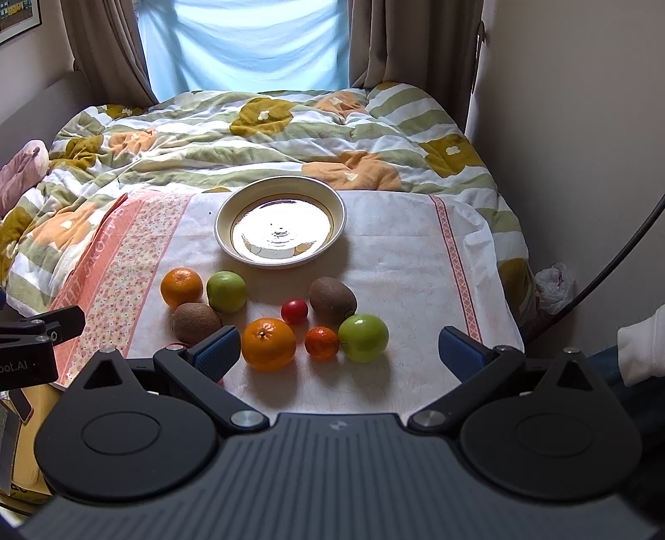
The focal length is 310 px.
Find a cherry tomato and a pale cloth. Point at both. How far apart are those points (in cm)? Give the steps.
Cherry tomato: pixel (294, 312), depth ≈ 36.6 cm
Pale cloth: pixel (391, 256), depth ≈ 45.4 cm
Offset across the image ≈ 14.8 cm
Depth offset = 45.4 - 36.6 = 8.8 cm
Distance = √(offset across the image² + depth offset²) = √(14.8² + 8.8²) = 17.2 cm
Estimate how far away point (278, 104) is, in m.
1.07
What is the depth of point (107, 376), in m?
0.07
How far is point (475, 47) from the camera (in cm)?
109.2
